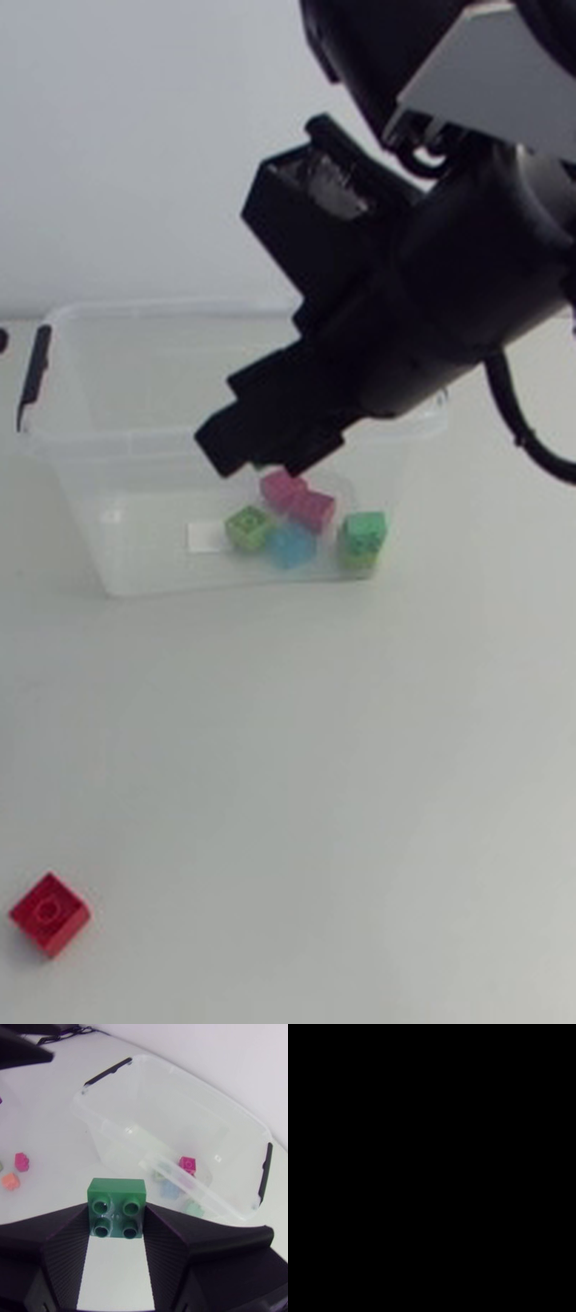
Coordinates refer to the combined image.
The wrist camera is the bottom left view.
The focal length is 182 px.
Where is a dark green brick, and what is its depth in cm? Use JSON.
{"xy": [116, 1207], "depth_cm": 9.6}
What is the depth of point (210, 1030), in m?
0.41
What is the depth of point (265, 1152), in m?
0.21
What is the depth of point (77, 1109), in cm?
22.9
